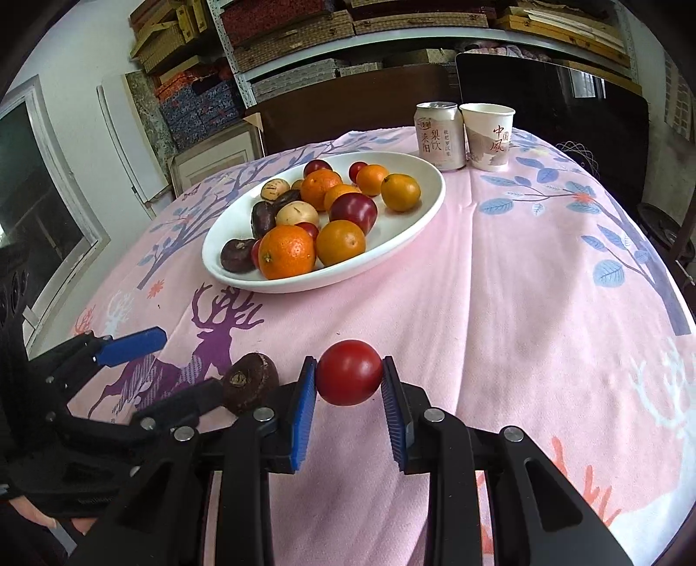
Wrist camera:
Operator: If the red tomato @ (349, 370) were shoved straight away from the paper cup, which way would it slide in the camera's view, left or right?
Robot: Left
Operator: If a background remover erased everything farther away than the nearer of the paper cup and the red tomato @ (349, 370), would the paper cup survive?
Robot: No
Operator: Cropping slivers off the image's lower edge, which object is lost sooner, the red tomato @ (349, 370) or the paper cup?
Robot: The red tomato
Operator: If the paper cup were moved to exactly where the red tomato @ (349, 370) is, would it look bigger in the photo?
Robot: Yes
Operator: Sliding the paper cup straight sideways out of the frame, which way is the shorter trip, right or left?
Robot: Right
